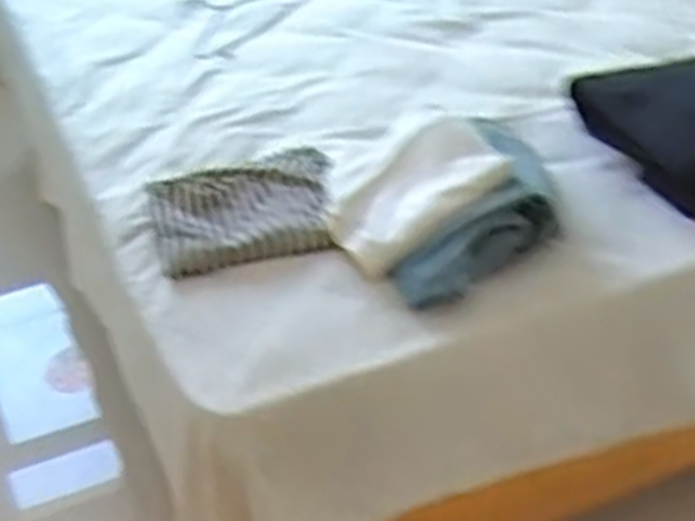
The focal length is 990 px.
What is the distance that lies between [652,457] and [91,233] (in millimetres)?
873

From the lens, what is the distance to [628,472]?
1262 millimetres

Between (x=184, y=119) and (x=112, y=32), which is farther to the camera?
(x=112, y=32)

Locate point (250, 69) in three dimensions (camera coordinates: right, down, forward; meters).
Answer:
(-0.157, -0.310, 1.580)

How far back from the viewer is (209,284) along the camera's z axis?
1.122m

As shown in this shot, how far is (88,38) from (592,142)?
2.985ft

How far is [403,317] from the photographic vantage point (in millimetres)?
1061

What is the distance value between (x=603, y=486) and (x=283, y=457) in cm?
46.9

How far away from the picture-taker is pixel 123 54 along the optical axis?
5.475 feet

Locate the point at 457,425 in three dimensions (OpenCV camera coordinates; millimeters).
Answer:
(111, 169, 1044)

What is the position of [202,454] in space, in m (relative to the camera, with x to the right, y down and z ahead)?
(-0.147, 0.195, 0.993)

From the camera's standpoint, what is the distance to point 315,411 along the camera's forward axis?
99.3 cm

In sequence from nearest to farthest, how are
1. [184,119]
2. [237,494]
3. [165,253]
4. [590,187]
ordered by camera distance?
[237,494] → [165,253] → [590,187] → [184,119]

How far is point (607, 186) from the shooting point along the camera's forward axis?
50.02 inches

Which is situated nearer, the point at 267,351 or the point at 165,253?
the point at 267,351

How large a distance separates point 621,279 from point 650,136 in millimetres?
254

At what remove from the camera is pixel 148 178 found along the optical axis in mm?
1298

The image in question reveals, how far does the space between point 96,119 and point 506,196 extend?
2.238 ft

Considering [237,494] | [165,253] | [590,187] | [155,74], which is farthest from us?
[155,74]

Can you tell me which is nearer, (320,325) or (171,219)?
(320,325)

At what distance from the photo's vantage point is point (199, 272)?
1.130m

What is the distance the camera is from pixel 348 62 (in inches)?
62.04

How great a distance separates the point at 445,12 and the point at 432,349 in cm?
87.6
